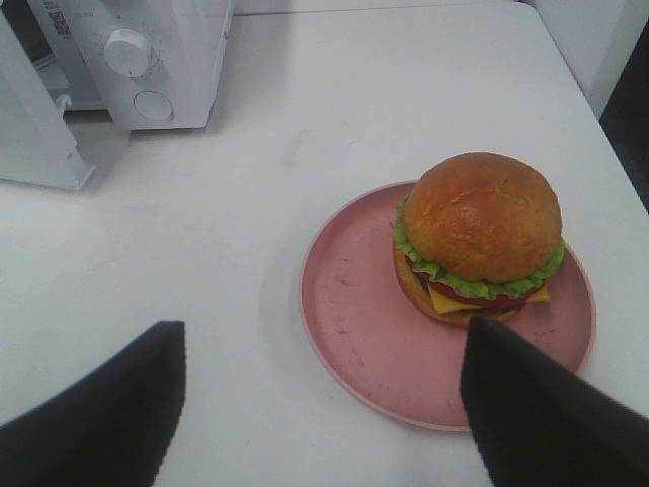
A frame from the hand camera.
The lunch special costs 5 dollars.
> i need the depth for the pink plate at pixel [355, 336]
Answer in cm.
approximately 37.9 centimetres
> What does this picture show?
It shows a burger on a pink plate on a white surface, with part of a white appliance at the top left and two dark gripper fingers at the bottom.
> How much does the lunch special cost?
The lunch special costs 5 dollars.
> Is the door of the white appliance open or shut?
The appliance's door is open.
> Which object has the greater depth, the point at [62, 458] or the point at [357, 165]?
the point at [357, 165]
